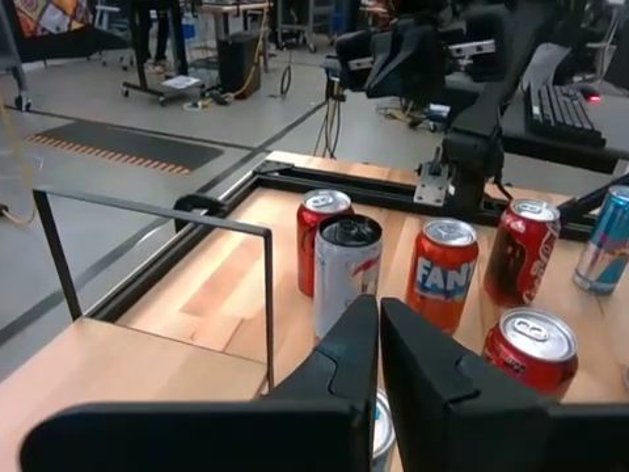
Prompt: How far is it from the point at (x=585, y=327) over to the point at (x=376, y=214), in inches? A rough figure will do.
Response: roughly 13 in

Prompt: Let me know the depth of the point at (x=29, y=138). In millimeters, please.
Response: roughly 3235 mm

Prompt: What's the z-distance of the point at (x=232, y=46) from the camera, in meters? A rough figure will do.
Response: roughly 4.20 m

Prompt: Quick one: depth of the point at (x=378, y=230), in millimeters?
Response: roughly 354 mm

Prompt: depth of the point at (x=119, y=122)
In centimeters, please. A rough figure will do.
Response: roughly 360 cm

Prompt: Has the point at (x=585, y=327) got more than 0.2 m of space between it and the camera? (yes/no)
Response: yes

